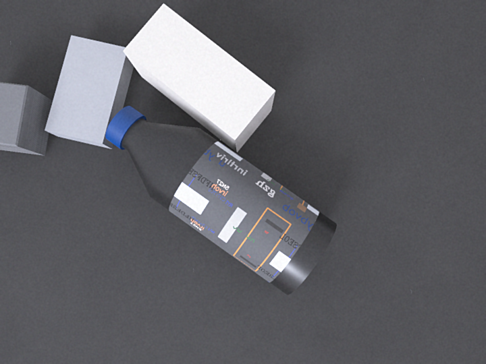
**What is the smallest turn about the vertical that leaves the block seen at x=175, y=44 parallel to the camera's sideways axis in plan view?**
About 39°.

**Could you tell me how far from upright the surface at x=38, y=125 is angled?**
About 0°.

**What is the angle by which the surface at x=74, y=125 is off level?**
About 0°.

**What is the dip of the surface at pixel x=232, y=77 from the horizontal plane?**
About 0°.

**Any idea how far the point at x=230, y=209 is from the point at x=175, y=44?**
About 0.121 m.

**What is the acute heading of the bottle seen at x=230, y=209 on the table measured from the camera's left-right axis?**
About 35°.

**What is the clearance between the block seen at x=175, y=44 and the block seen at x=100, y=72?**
About 0.009 m.

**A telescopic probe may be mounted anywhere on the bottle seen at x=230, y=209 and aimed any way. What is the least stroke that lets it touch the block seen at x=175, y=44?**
About 0.005 m.

